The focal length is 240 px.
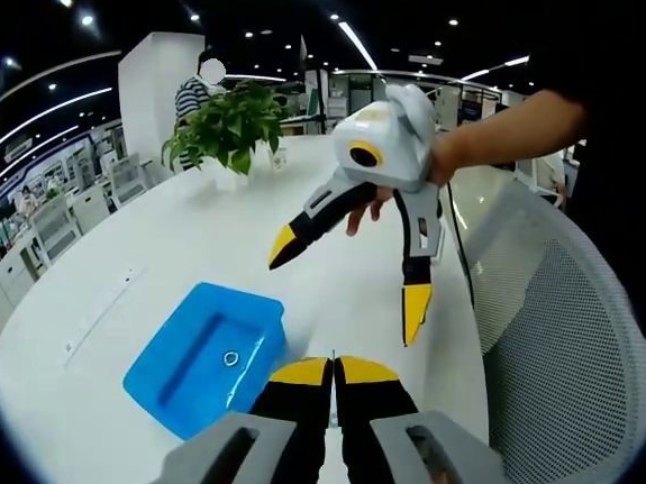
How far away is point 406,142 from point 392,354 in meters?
0.208

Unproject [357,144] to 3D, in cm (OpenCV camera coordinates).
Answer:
(2.5, -7.2, 16.4)

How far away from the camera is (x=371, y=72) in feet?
15.874

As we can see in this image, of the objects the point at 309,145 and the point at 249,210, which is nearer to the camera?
the point at 249,210

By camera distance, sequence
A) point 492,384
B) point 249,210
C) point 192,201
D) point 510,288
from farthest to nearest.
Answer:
1. point 192,201
2. point 249,210
3. point 510,288
4. point 492,384

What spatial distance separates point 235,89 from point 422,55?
219.84 inches

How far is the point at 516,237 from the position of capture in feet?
0.894

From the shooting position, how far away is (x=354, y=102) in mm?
5439

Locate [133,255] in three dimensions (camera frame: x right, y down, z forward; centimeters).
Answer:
(-44.5, 2.6, 42.4)

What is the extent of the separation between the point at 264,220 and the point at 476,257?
1.409 feet

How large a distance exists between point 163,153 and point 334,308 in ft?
2.148

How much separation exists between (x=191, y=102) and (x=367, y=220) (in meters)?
1.236

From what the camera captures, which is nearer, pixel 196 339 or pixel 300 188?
pixel 196 339

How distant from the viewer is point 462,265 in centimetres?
34.3

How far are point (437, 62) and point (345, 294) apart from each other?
6178 millimetres

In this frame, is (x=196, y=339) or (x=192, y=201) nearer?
(x=196, y=339)

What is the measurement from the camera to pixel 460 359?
0.676 feet

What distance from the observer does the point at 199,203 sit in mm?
637

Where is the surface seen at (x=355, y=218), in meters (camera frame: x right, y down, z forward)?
(0.038, -0.028, 0.276)

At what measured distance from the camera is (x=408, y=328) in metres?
0.163

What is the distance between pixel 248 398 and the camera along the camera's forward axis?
176mm

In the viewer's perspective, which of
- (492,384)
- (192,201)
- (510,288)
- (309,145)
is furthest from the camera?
(309,145)

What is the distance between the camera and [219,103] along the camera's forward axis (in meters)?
0.580
